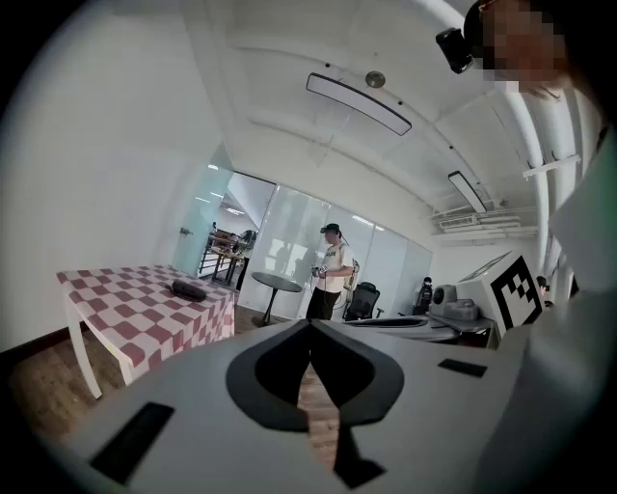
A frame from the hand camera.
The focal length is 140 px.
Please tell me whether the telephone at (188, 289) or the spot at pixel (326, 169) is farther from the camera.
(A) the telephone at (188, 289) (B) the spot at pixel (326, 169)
(B)
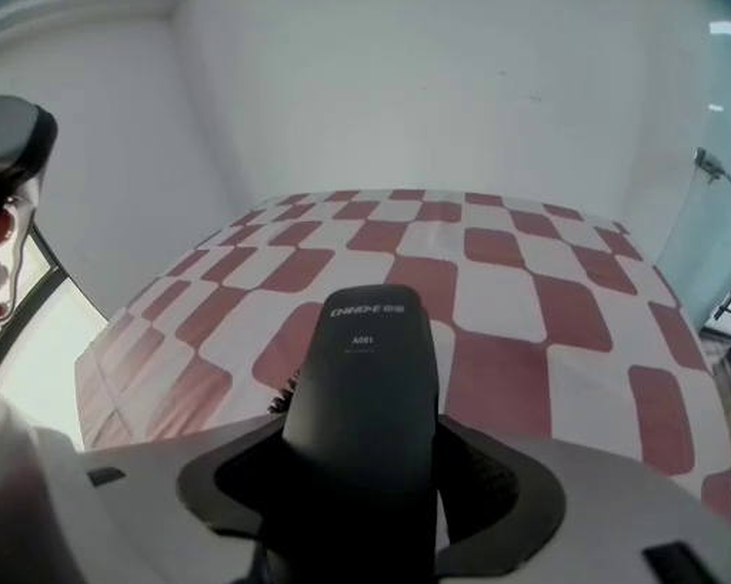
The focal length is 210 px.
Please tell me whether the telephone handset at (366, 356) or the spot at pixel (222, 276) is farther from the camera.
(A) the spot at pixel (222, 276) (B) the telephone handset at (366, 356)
(A)
